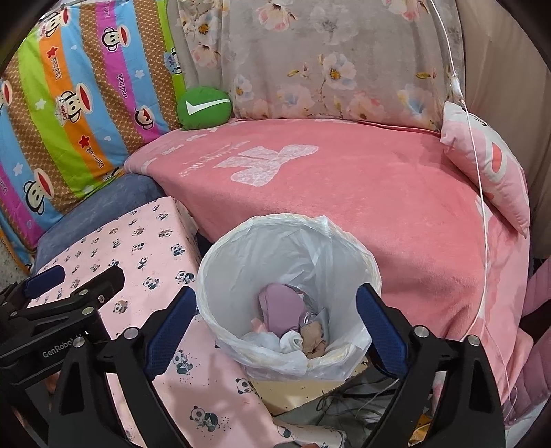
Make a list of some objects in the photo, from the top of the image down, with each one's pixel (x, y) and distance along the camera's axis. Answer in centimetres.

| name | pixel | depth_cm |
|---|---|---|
| green round pillow | [199, 107] | 107.5 |
| pink blanket | [396, 191] | 37.7 |
| white lined trash bin | [315, 256] | 38.1 |
| purple crumpled item | [282, 308] | 41.8 |
| brown crumpled tissue | [314, 346] | 33.3 |
| pink panda print cloth | [209, 396] | 18.2 |

